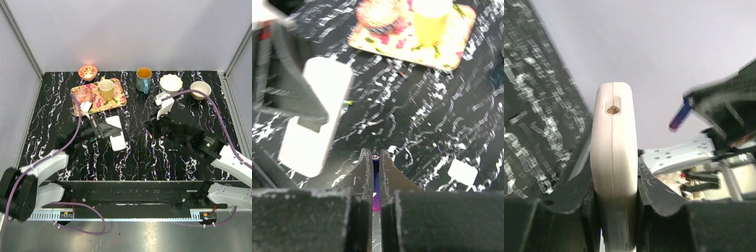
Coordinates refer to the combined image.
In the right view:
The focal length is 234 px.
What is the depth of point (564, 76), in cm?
68.1
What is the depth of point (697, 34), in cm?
70.8
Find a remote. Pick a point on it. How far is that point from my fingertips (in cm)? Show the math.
Where the fingertips would meet: pixel (617, 160), depth ≈ 14.9 cm
Remote: pixel (615, 158), depth ≈ 7.8 cm
Ahead = object depth - fingertip depth = 7.8 - 14.9 = -7.1 cm
Right of the fingertips ≈ 0.0 cm
Down from the fingertips ≈ -1.0 cm
Total distance = sqrt(ahead^2 + right^2 + down^2) = sqrt((-7.1)^2 + 0.0^2 + (-1.0)^2) = 7.2 cm
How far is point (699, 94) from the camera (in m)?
0.213
